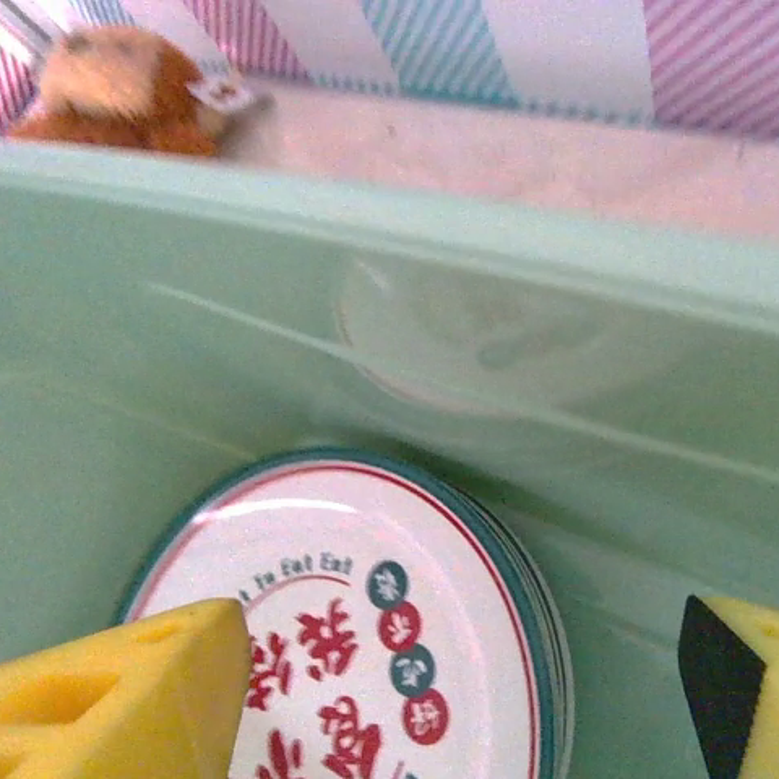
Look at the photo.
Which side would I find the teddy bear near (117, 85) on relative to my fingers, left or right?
left
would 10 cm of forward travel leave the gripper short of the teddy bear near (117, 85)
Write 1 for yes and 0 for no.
1
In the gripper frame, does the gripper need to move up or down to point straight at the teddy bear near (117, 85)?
up
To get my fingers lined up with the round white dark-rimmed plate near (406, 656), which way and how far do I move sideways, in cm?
left by 1.8 cm
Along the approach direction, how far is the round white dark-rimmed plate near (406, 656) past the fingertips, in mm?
approx. 85 mm
